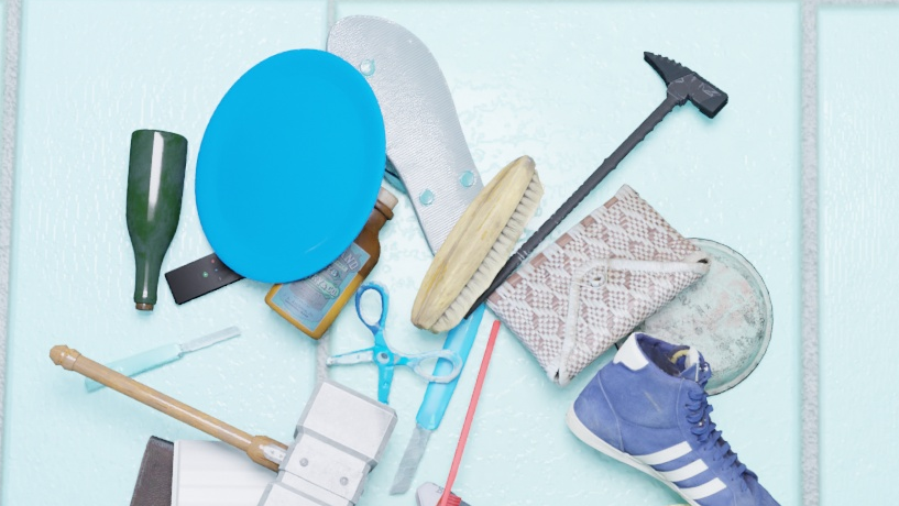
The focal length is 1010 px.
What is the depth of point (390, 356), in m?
0.971
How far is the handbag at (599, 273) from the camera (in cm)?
95.0
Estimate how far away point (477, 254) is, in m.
0.930
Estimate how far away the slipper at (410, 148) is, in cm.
98.8
